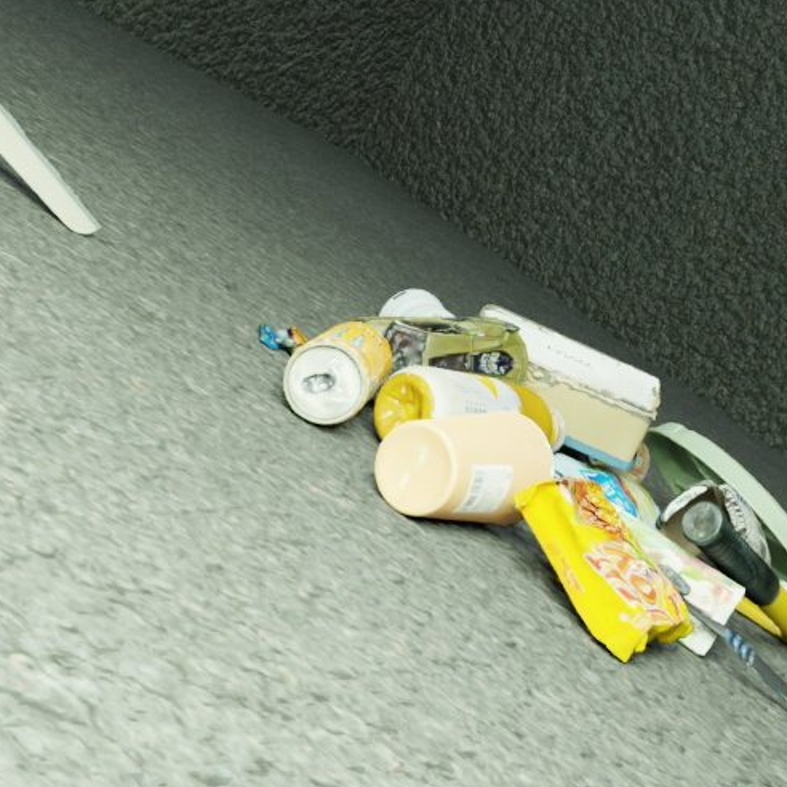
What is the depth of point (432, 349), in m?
1.118
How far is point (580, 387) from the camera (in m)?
1.196
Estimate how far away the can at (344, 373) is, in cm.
103.3
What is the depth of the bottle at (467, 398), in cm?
109.2
